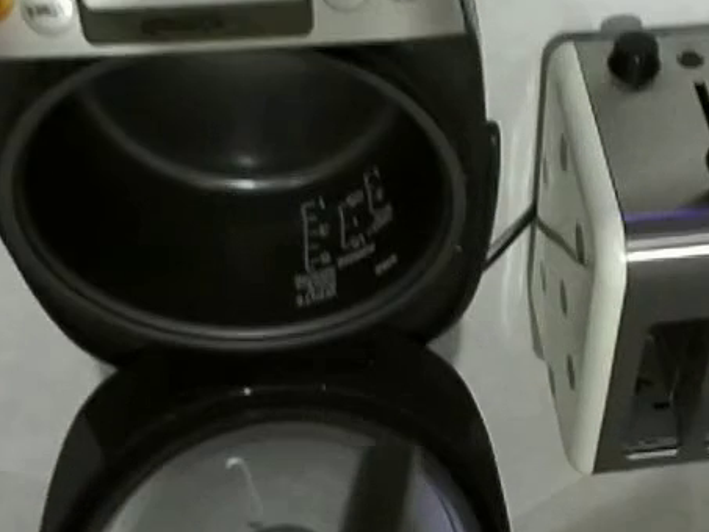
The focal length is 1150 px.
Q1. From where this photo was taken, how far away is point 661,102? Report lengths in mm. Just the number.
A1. 625

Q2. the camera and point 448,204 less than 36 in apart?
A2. yes

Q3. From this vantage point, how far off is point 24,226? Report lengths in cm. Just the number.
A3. 55.9

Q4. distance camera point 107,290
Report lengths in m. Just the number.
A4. 0.612

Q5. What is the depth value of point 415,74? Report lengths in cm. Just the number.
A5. 47.4

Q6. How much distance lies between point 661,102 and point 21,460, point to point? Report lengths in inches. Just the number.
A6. 24.8

